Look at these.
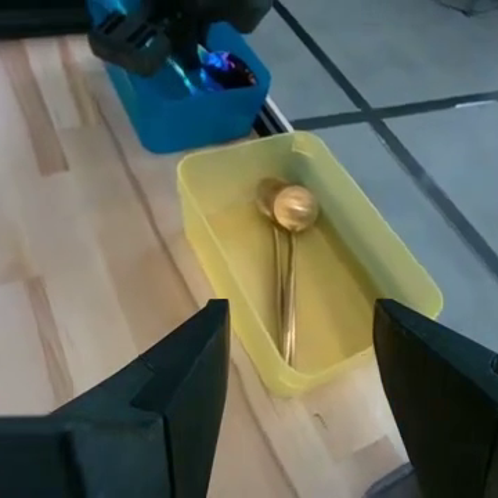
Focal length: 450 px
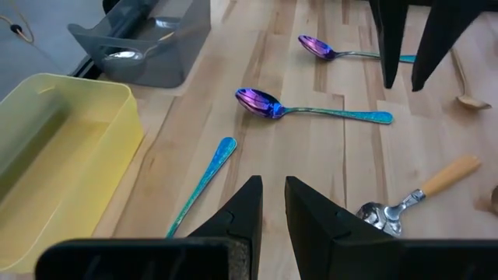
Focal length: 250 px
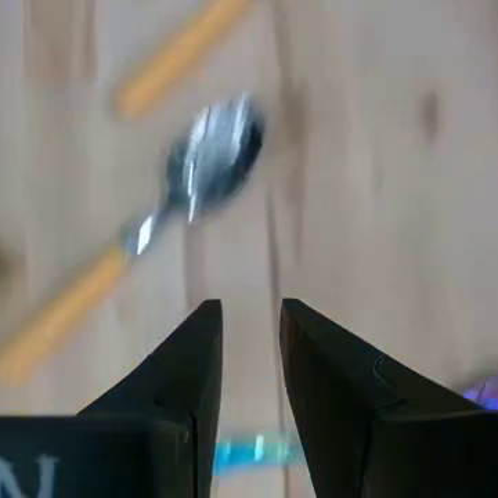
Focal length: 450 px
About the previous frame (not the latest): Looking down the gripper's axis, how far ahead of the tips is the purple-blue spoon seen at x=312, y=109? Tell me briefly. The purple-blue spoon seen at x=312, y=109: 23.2 cm.
